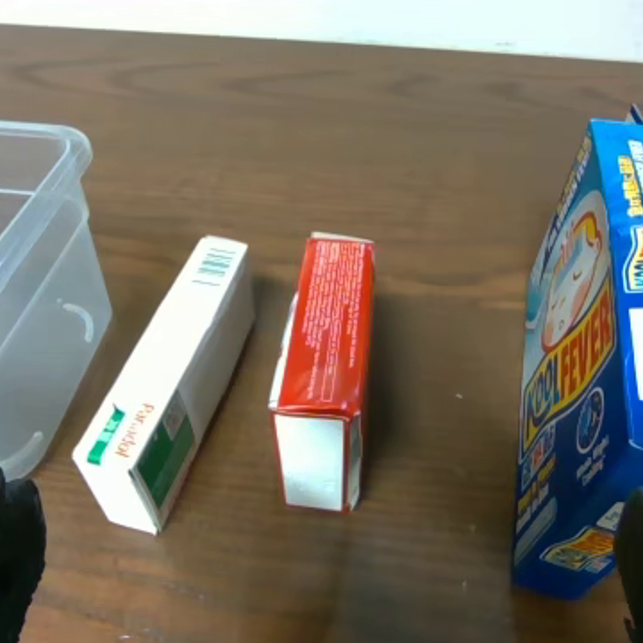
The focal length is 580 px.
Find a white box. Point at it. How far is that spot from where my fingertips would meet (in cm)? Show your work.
Where the fingertips would meet: pixel (327, 532), depth ≈ 9.5 cm
White box: pixel (172, 383), depth ≈ 21.4 cm
Ahead = object depth - fingertip depth = 21.4 - 9.5 = 11.9 cm
Right of the fingertips ≈ -5.7 cm
Down from the fingertips ≈ -1.1 cm
Distance = sqrt(ahead^2 + right^2 + down^2) = sqrt(11.9^2 + (-5.7)^2 + (-1.1)^2) = 13.2 cm
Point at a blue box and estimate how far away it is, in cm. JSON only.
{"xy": [620, 358], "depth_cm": 15.5}
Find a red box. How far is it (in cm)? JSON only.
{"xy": [325, 365], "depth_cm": 19.5}
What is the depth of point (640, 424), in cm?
13.8
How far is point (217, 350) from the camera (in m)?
0.25
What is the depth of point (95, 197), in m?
0.38
